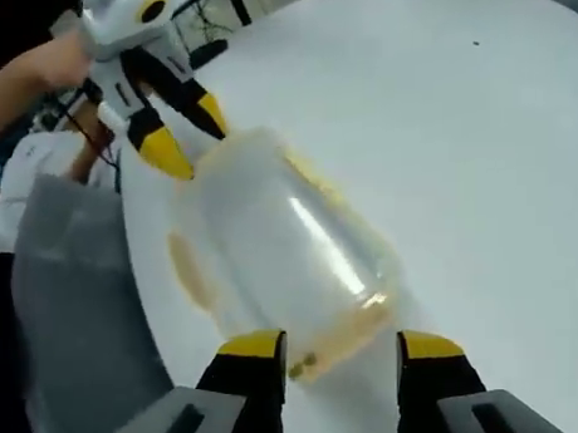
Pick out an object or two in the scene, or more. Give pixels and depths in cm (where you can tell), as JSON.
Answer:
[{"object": "container", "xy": [272, 247], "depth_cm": 25.0}, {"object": "chair", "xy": [77, 300]}]

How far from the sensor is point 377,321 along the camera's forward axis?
0.188m

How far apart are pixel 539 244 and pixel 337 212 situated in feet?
0.630

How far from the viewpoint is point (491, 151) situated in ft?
0.667

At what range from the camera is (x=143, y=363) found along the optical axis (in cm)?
24.2

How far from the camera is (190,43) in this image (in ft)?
2.795

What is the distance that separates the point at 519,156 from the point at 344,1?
531mm

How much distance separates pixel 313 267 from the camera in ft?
0.745

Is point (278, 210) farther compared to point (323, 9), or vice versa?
point (323, 9)

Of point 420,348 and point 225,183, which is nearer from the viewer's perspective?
point 420,348

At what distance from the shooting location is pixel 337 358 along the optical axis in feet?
0.617

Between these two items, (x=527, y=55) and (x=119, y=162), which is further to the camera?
(x=119, y=162)

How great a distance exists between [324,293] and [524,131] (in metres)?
0.276

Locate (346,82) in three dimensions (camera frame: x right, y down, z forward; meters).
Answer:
(0.070, -0.178, 0.314)

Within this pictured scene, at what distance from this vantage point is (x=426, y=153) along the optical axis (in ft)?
0.755

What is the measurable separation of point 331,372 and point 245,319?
0.090m

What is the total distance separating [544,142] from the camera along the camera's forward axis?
0.590 feet

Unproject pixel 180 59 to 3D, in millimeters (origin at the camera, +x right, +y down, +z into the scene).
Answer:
(-112, -146, 209)
